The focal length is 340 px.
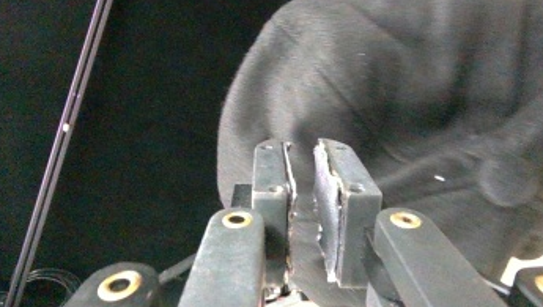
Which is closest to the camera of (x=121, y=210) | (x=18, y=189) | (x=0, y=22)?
(x=0, y=22)

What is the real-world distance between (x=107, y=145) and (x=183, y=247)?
21.27 inches

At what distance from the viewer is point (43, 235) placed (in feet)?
4.062

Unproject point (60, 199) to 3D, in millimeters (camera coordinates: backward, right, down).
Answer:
(-1222, -756, 164)

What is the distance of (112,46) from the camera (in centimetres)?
113.7

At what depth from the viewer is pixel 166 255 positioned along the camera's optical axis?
1454 mm

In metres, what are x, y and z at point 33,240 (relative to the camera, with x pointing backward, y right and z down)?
(-1.166, -0.812, 0.296)

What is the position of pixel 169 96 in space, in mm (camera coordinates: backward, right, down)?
(-1258, -378, -210)

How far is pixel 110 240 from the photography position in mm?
1344

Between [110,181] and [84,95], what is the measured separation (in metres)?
0.330

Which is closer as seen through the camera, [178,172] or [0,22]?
[0,22]

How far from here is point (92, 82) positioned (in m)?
1.147

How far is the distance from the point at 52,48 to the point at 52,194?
0.484 metres

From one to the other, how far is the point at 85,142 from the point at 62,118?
12.2 cm

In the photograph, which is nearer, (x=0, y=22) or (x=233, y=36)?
(x=0, y=22)

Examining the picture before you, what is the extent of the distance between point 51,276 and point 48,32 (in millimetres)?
883

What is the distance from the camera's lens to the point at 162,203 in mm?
1377

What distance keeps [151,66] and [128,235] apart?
0.670 m

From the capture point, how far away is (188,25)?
3.964 ft

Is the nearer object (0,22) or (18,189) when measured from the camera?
(0,22)

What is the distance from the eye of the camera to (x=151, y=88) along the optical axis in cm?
122.7

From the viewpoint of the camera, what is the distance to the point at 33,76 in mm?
1071

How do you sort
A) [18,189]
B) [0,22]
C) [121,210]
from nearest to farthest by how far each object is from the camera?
[0,22]
[18,189]
[121,210]
